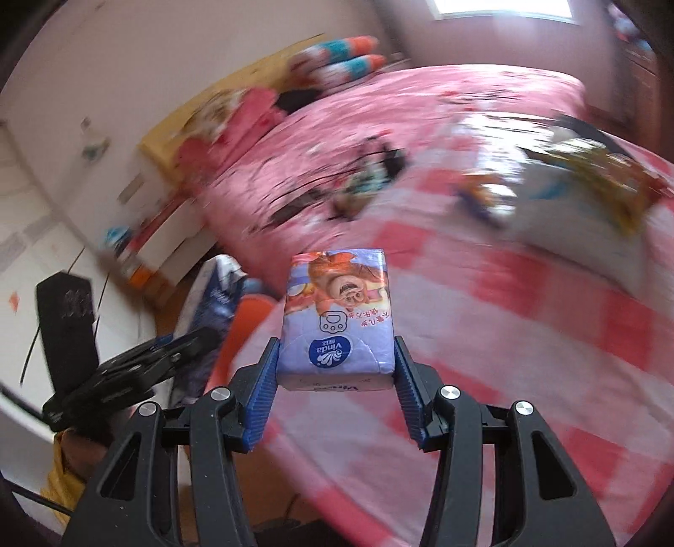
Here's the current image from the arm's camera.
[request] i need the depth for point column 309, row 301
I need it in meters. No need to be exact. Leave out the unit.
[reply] 0.12
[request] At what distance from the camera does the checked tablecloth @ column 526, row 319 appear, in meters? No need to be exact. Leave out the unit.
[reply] 0.15
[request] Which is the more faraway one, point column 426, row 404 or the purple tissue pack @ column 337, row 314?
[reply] purple tissue pack @ column 337, row 314
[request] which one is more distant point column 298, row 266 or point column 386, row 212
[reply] point column 386, row 212
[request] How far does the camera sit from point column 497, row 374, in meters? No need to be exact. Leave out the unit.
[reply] 0.14
